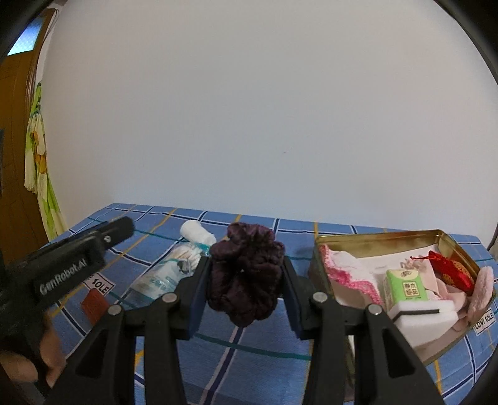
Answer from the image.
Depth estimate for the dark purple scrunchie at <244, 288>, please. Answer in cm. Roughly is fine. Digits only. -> 9
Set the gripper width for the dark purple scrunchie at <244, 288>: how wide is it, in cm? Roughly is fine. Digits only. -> 4
